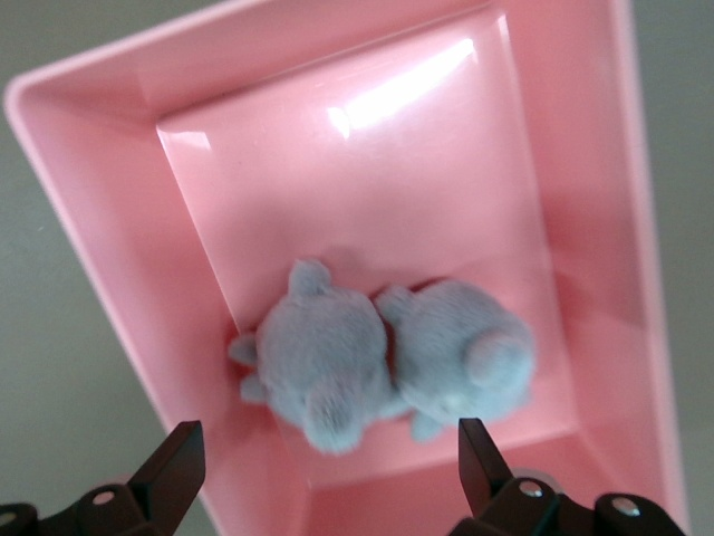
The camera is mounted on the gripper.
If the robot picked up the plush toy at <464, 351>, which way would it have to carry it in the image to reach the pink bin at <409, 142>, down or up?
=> up
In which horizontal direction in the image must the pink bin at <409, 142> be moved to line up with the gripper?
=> left
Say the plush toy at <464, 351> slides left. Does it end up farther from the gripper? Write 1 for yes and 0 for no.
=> 0
